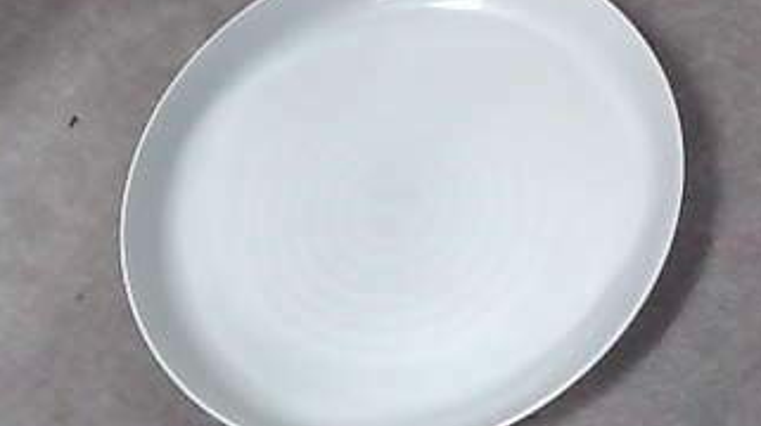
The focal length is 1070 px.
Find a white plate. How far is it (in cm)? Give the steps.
Location: (404, 190)
Edge pixels: (199, 404), (603, 1)
Span in pixels = sqrt((603 - 199)**2 + (404 - 1)**2) = 571 px
Real span ~ 18.4 cm
Depth = focal length * real span / span in pixels = 1070 * 18.4 / 571 = 34.5 cm
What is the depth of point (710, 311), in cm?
31.7
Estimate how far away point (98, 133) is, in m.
0.417
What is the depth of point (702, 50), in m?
0.344
